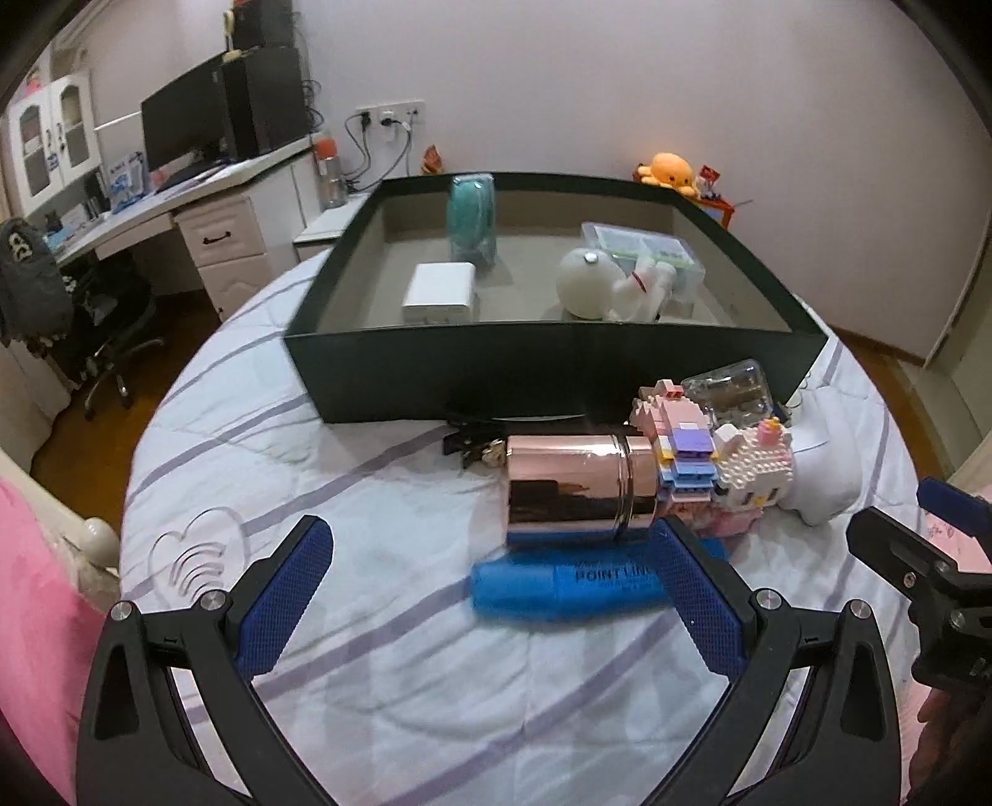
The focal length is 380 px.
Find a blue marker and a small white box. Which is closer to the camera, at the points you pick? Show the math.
Blue marker: pixel (557, 583), depth ≈ 11.9 cm
Small white box: pixel (441, 292), depth ≈ 21.4 cm
Compare the depths: 11.9 < 21.4
Closer: blue marker
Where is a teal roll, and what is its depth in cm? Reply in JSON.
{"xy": [472, 217], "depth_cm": 24.2}
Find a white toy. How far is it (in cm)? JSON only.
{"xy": [607, 286], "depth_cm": 19.5}
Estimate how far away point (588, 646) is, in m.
0.113
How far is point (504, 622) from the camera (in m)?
0.120
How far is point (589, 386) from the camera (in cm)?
17.0
